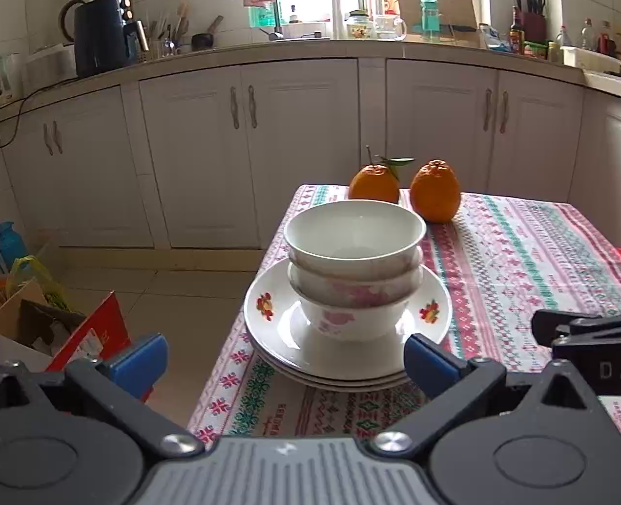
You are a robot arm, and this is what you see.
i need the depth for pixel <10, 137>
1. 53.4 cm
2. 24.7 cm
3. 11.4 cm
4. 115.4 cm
4.
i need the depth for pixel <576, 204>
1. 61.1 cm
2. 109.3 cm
2.
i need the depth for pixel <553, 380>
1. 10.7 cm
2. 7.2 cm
2.
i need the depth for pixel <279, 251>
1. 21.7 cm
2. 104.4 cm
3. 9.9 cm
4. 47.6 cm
4.
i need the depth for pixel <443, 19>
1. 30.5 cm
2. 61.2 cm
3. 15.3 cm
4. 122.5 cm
4.
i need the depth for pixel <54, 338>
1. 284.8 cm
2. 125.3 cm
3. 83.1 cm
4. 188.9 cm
3.
